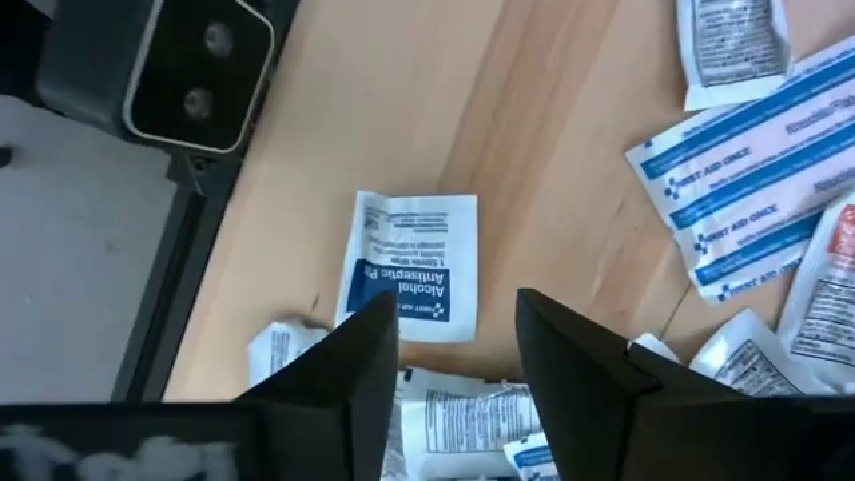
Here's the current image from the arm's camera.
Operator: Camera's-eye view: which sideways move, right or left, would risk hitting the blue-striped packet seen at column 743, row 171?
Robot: Right
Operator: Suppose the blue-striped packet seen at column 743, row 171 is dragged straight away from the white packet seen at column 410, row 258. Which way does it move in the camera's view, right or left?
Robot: Right
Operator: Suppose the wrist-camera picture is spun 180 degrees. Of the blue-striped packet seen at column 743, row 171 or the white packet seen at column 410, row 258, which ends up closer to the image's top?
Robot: The white packet
